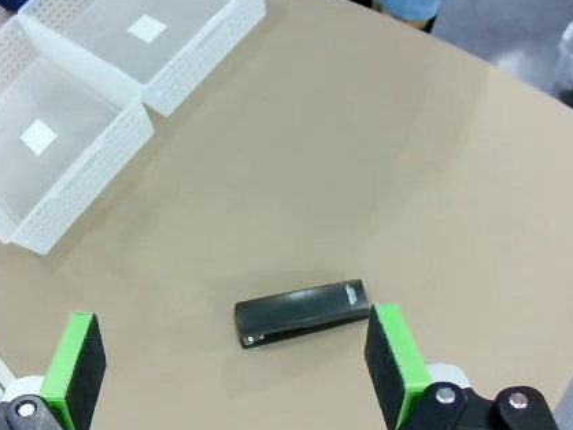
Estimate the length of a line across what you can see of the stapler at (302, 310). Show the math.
True span ~ 11.4 cm
Edge pixels: (236, 327), (367, 295)
Span in pixels = sqrt((367 - 236)**2 + (327 - 295)**2) = 135 px
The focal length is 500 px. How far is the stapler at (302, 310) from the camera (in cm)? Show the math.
Depth = focal length * true span / span in pixels = 500 * 11.4 / 135 = 42.2 cm
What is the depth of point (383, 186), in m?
0.478
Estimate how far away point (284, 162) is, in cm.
51.6
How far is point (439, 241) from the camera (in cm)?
43.9
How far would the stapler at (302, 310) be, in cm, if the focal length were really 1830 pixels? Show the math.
Depth = focal length * true span / span in pixels = 1830 * 11.4 / 135 = 154.5 cm
